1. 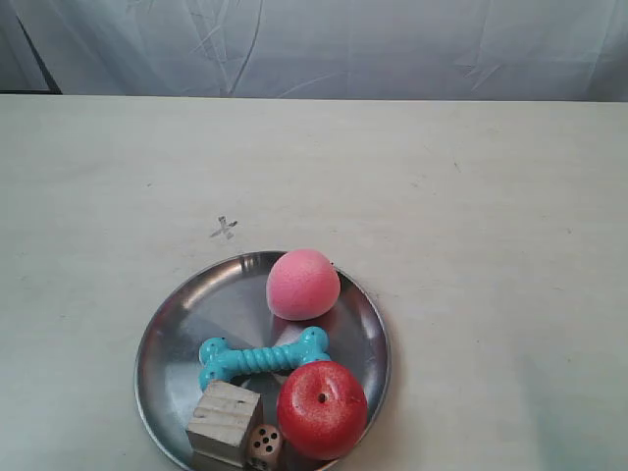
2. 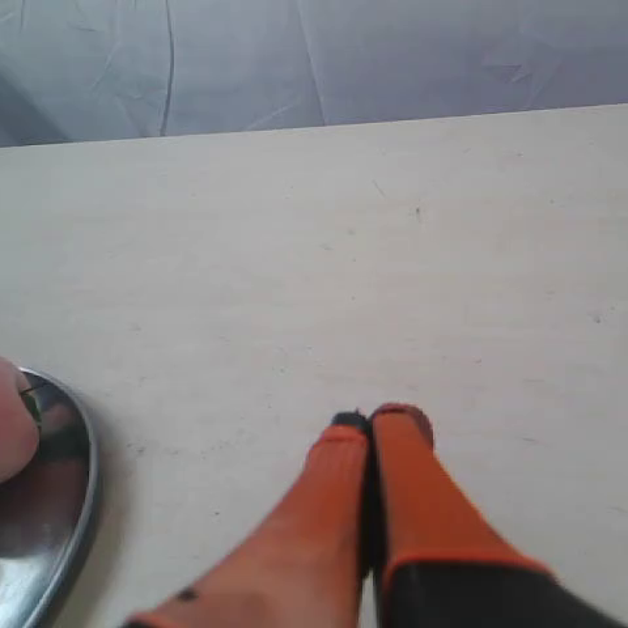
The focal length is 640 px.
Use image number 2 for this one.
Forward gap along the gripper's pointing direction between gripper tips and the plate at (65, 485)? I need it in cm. 20.4
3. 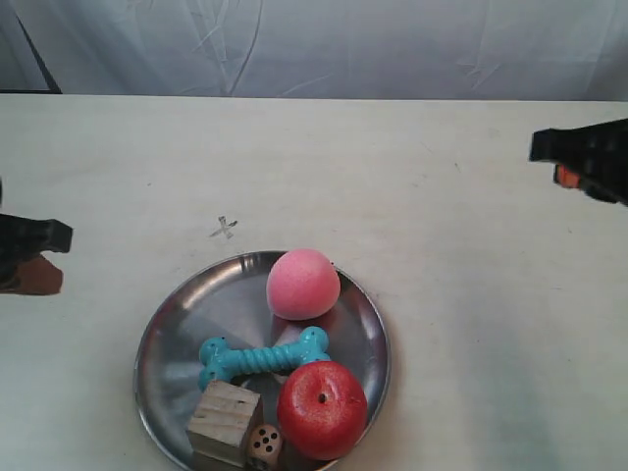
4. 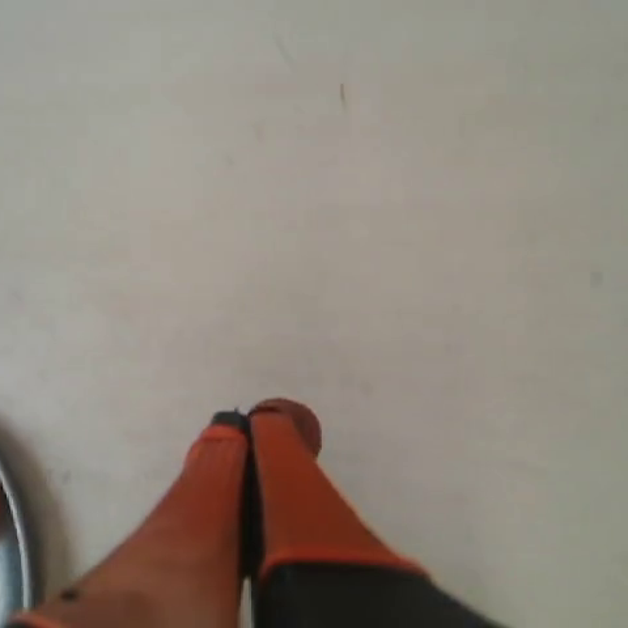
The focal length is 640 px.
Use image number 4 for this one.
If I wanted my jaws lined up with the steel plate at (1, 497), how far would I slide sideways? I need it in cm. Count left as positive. +13.1
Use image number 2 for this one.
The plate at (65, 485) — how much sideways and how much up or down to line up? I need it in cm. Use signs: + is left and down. [+17.1, +15.9]
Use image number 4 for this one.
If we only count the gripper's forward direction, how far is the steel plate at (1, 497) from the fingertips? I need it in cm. 18.6
